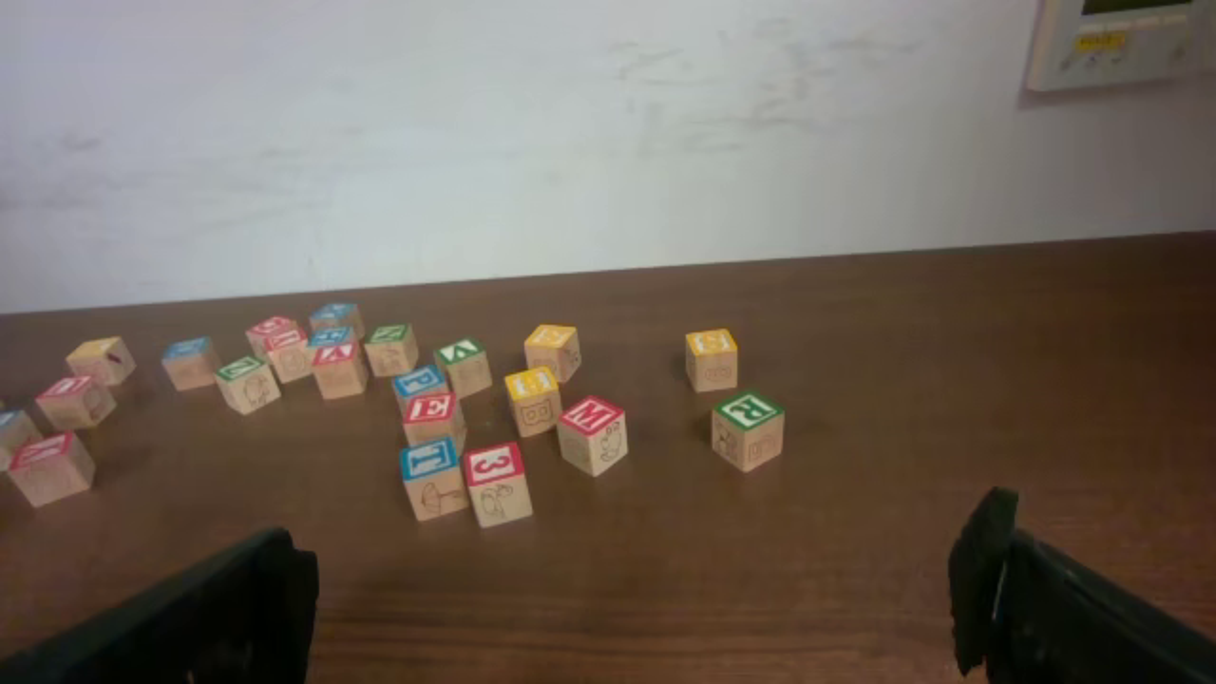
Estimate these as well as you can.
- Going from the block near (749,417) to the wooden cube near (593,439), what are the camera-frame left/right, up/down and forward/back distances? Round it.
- 9 cm left, then 1 cm down, then 0 cm forward
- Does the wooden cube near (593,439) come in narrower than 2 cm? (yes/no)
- no
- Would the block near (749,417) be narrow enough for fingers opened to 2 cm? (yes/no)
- no
